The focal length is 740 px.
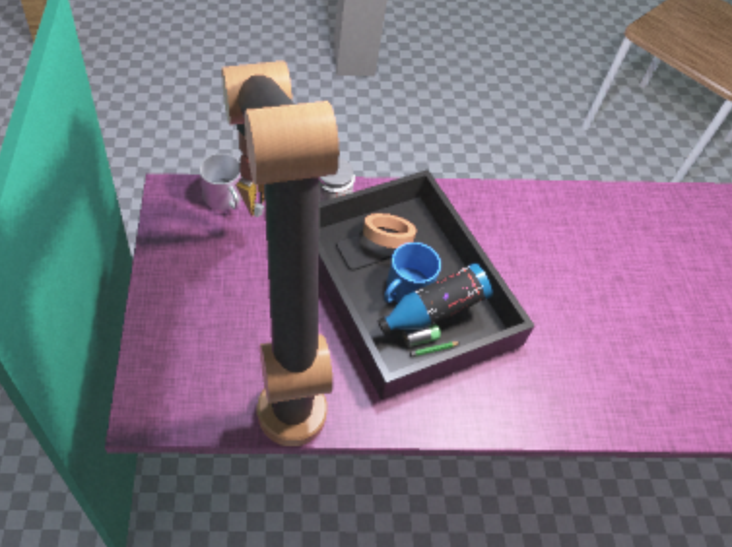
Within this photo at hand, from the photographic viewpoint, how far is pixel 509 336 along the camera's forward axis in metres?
1.375

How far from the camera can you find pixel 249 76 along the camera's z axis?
111.7 centimetres

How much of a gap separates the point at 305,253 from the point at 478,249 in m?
0.577

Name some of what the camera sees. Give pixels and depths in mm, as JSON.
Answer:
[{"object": "mug", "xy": [412, 266], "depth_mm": 1503}, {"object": "bottle", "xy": [439, 301], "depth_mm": 1361}]

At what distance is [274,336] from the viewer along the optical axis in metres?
1.090

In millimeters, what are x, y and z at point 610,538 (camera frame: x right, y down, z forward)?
(629, 685, 2067)

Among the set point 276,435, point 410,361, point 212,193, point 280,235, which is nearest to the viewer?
point 280,235

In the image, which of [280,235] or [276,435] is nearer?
[280,235]

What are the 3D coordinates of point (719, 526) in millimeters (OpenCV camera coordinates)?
(922, 662, 2122)

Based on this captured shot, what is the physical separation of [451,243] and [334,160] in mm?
718

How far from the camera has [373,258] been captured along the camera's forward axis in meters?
1.506

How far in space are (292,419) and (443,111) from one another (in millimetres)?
1902

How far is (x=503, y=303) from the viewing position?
1439 millimetres

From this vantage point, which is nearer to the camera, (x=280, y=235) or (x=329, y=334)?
(x=280, y=235)

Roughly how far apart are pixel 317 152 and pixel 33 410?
0.615 m

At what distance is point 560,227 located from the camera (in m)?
1.618

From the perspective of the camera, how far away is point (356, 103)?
2863mm

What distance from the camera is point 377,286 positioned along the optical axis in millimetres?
1481
